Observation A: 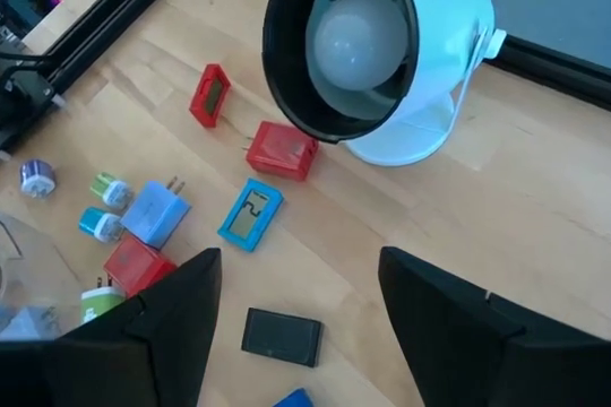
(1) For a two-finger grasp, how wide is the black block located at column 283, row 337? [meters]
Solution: 0.035m.
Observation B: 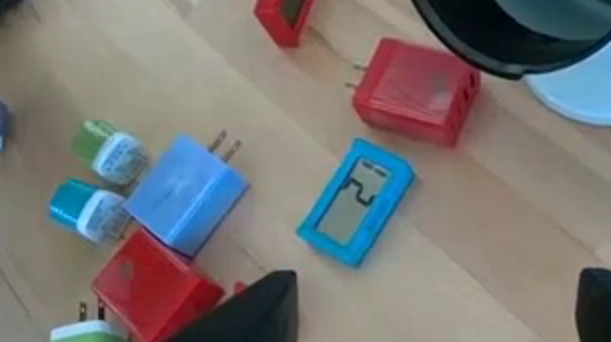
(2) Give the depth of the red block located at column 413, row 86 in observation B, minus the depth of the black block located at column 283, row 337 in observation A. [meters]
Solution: 0.055m.
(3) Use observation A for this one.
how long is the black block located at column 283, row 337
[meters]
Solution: 0.062m.
